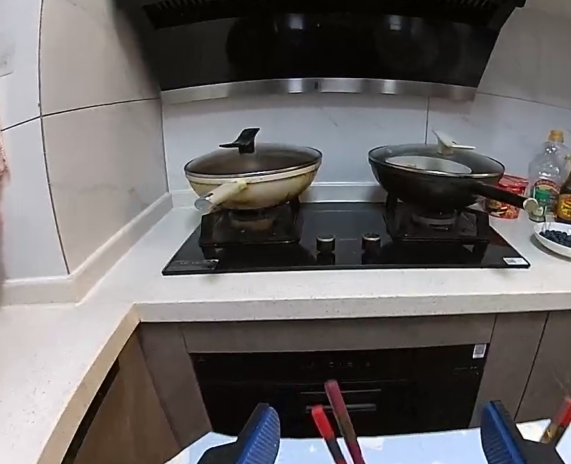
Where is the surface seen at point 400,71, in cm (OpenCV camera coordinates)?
(27.9, -43.8, 97.3)

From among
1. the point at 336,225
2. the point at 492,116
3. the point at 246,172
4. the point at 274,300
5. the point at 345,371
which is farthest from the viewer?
the point at 492,116

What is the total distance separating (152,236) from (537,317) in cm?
92.0

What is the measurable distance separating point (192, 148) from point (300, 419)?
825mm

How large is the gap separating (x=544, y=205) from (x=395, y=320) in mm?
664

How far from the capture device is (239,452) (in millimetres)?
91

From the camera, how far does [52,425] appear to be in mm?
403

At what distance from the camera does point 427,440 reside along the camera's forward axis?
398 mm

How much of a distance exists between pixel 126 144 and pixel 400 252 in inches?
28.00

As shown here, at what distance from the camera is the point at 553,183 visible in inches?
38.82

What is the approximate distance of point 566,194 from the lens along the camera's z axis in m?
0.925

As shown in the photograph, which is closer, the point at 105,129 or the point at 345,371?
the point at 345,371

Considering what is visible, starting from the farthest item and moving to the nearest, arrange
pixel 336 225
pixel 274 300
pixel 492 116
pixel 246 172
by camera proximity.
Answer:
pixel 492 116, pixel 336 225, pixel 246 172, pixel 274 300

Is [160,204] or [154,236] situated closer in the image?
[154,236]

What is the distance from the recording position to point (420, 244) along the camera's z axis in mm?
826

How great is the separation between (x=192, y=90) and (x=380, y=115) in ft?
1.774

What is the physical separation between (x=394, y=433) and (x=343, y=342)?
0.293m

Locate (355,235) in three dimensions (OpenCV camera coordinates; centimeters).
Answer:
(15.7, 0.7, 88.9)

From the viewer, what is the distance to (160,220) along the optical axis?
112.7 cm

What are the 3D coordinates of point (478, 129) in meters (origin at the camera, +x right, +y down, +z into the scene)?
(0.560, -0.331, 1.079)

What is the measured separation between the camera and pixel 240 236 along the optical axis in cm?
89.1

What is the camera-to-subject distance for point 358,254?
0.797 meters

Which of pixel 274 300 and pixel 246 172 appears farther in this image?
pixel 246 172
